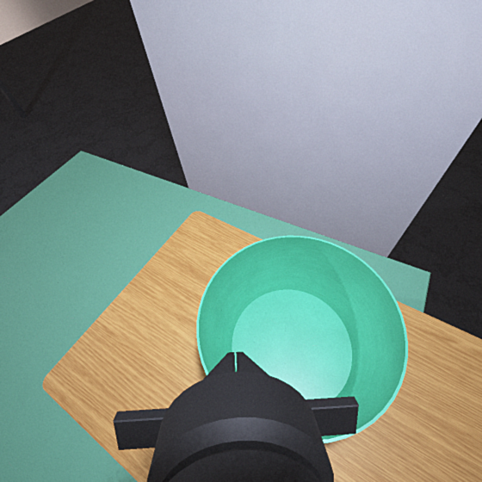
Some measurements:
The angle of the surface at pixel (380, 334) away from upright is 13 degrees.
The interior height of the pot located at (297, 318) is 102 mm.
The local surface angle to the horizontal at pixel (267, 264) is 76 degrees.
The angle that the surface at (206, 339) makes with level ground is 82 degrees.
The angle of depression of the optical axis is 55 degrees.
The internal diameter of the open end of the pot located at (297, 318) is 210 mm.
